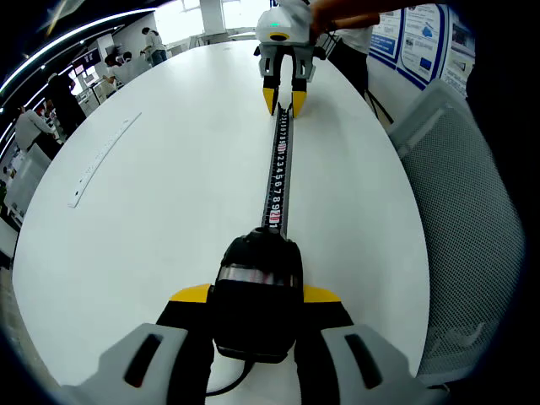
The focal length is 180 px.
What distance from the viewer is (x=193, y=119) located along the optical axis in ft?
0.94

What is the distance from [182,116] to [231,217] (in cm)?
26.2

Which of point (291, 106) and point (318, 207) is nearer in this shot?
point (318, 207)

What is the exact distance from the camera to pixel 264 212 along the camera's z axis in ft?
0.58

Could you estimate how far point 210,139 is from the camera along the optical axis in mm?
249

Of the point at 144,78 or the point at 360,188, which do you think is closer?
the point at 360,188

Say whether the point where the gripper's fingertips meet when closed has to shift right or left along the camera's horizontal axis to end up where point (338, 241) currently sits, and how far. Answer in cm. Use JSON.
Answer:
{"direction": "right", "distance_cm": 7.2}

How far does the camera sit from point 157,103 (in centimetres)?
35.9

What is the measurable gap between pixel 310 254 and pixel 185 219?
0.13 meters

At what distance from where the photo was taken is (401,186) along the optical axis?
0.654 ft

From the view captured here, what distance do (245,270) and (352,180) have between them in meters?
0.19

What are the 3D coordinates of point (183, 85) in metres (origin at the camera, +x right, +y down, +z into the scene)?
(-0.245, -0.372, 0.414)

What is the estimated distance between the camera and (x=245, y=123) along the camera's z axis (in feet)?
0.88

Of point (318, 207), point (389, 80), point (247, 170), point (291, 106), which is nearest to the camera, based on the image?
point (318, 207)

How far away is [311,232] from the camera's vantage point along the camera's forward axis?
0.560ft

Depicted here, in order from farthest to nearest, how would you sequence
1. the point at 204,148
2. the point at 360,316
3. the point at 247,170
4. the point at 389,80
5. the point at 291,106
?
the point at 389,80 > the point at 291,106 > the point at 204,148 > the point at 247,170 > the point at 360,316

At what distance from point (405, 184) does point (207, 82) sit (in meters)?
0.54

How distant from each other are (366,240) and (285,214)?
0.305ft

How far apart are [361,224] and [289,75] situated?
18.51 inches

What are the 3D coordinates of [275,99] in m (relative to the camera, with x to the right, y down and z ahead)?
(0.021, -0.178, 0.259)

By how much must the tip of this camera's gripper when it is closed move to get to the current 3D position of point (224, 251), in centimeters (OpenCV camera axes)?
(-4.1, -1.6, 4.7)

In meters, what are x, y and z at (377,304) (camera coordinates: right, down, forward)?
(0.113, 0.096, 0.128)

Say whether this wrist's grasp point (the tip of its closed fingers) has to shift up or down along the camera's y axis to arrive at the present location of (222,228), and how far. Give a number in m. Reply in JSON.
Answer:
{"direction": "up", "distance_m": 0.036}

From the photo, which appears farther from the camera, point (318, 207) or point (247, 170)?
point (247, 170)

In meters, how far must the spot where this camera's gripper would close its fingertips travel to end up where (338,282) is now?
0.07

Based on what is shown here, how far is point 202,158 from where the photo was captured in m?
0.23

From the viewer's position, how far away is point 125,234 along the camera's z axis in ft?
0.56
